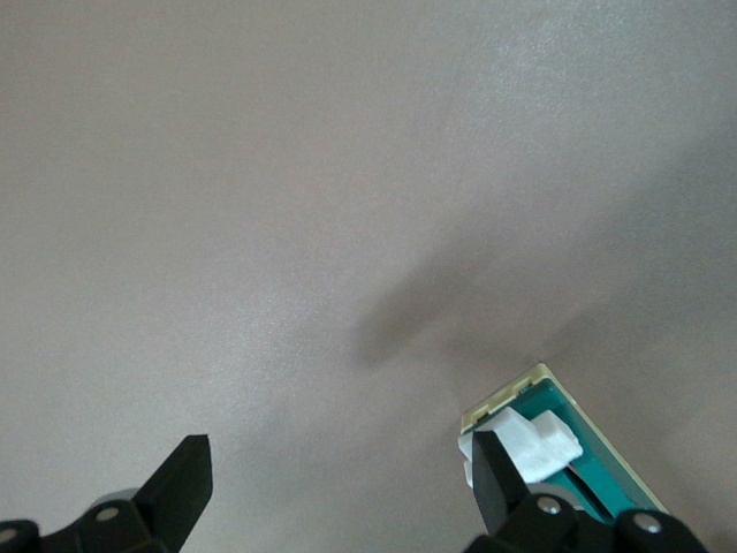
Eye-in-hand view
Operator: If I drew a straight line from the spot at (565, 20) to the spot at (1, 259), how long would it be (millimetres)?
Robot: 309 mm
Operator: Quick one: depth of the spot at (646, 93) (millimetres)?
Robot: 165 mm
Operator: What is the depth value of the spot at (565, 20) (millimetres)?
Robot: 167 mm
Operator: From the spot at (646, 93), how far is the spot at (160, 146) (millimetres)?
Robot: 212 mm
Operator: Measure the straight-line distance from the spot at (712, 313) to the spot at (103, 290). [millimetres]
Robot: 284 mm
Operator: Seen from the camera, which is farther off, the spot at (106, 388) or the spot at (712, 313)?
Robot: the spot at (106, 388)
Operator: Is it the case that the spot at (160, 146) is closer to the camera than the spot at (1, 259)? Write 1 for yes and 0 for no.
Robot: 1
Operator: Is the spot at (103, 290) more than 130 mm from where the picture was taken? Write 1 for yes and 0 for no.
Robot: 1
